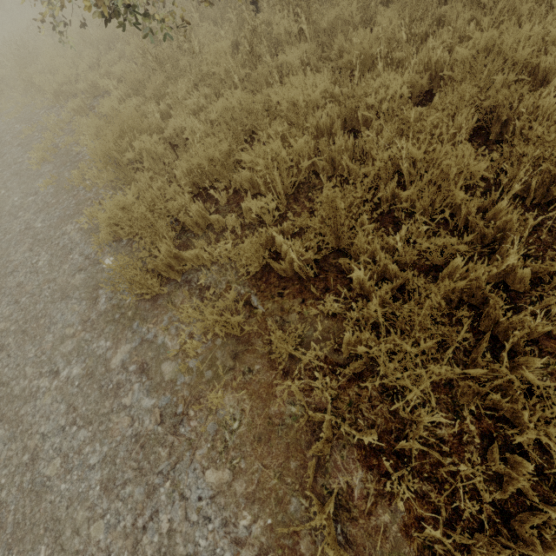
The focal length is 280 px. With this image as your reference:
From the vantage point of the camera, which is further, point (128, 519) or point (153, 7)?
point (153, 7)

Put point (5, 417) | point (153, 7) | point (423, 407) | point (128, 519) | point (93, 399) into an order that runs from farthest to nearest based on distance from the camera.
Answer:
point (153, 7) > point (5, 417) > point (93, 399) > point (128, 519) > point (423, 407)

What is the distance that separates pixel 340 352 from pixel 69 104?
8.56 meters

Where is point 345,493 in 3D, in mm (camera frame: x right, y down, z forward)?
(429, 1376, 1772)

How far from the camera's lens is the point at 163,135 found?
442 cm

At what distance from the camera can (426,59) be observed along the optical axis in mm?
3348

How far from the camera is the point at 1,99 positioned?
1021cm

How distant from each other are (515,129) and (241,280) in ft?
10.2

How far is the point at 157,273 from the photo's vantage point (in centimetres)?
298

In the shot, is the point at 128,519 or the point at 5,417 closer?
the point at 128,519

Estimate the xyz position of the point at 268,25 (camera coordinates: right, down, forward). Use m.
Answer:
(-0.19, -4.90, 5.40)

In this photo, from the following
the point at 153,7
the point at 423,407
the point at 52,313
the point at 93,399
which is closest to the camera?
the point at 423,407

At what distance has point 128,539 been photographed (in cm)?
198

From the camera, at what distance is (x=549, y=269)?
6.31 ft

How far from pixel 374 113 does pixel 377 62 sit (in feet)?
3.41

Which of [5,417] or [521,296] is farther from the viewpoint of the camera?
[5,417]

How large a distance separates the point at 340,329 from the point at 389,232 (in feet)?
3.57

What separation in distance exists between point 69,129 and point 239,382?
7.68 metres

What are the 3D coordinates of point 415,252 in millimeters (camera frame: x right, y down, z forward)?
(1080, -201, 2180)

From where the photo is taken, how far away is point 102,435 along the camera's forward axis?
2.43m

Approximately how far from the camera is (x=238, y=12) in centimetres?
565

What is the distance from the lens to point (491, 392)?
1.68m

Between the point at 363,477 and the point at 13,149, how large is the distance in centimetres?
992
